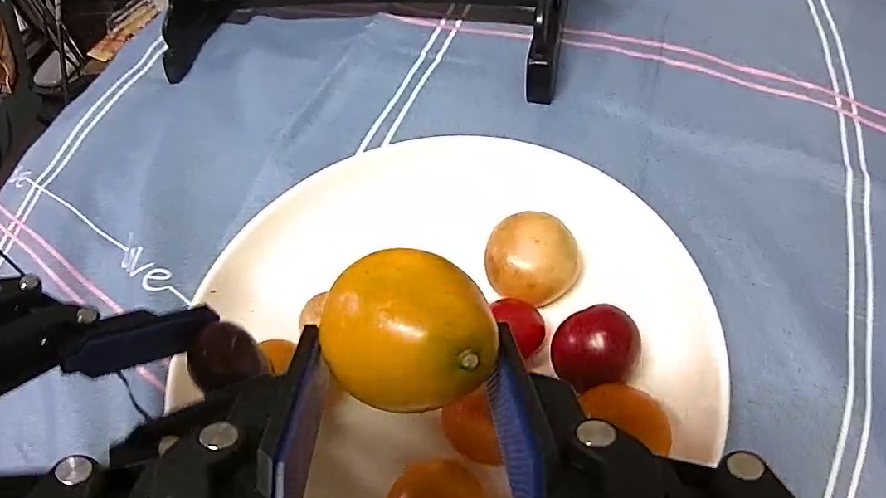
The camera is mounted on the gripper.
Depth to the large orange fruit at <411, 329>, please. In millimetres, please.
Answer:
Approximately 93 mm.
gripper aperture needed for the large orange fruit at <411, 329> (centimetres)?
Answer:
Looks like 3.5 cm.
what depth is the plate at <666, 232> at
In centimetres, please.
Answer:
21.3 cm, roughly.
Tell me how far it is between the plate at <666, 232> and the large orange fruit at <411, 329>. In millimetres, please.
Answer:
Best guess: 168 mm.
